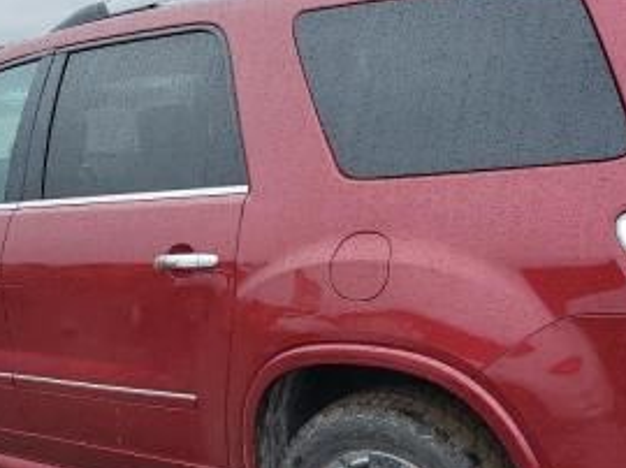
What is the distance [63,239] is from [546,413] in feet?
5.34

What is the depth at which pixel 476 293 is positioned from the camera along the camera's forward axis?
2.61 m

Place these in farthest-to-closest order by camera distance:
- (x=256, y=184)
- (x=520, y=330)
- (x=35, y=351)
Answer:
(x=35, y=351)
(x=256, y=184)
(x=520, y=330)

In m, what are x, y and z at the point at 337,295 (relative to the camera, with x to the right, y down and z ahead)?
(0.06, 0.14, 2.84)

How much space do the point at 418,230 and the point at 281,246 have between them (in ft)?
1.31

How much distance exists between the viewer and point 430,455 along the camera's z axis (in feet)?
8.99

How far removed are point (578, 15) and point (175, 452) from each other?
1.61 m

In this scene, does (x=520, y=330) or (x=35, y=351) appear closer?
(x=520, y=330)

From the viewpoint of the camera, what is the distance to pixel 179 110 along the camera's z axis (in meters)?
3.42

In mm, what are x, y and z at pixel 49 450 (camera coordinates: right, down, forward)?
(-828, 682, 3839)

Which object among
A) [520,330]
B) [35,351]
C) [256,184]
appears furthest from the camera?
[35,351]

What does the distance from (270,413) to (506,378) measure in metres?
0.78

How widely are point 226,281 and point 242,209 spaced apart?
7.3 inches

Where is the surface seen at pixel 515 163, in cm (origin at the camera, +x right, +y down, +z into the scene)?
(44, -15, 266)

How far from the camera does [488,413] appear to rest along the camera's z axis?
8.55 ft

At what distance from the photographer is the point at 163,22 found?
355cm

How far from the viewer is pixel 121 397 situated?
3.47m

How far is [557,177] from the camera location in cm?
258

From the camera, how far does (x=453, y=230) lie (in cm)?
268

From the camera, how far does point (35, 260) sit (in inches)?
144

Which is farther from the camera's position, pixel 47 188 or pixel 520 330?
pixel 47 188

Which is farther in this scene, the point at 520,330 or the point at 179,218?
the point at 179,218

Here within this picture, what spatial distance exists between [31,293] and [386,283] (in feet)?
4.51
